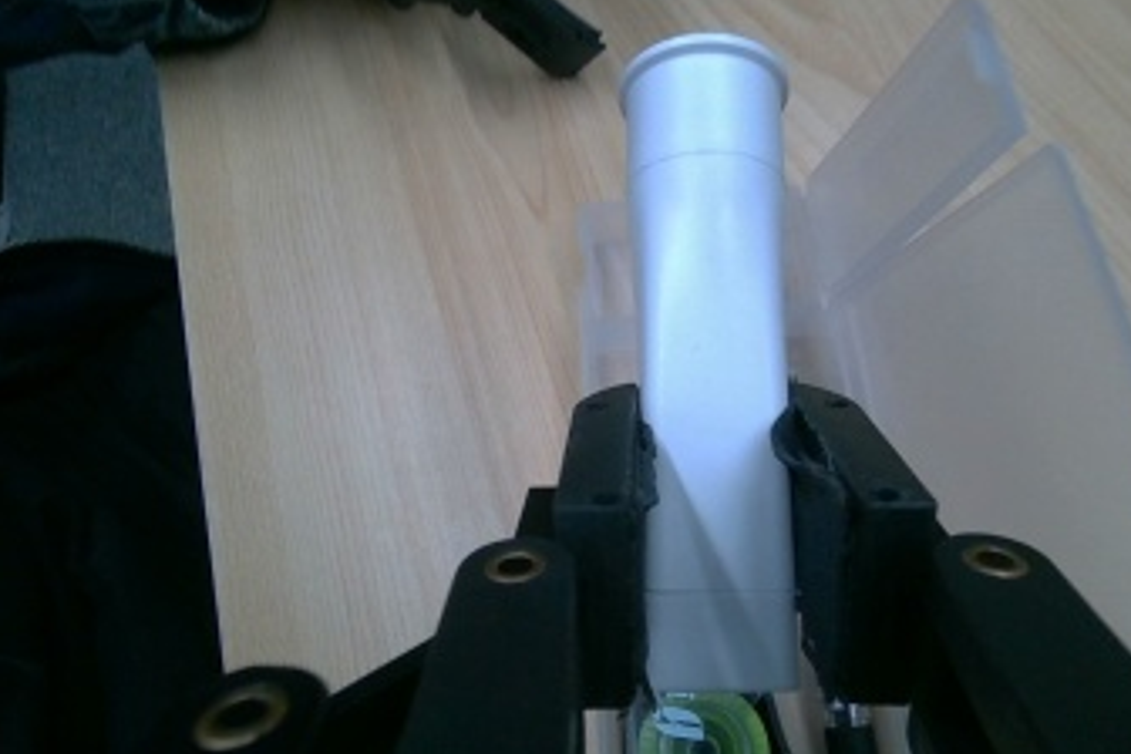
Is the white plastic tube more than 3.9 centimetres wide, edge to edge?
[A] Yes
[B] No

[B] No

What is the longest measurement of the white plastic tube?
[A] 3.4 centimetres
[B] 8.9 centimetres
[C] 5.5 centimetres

[B] 8.9 centimetres

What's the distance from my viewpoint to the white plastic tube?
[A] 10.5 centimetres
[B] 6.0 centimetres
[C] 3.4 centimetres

[A] 10.5 centimetres

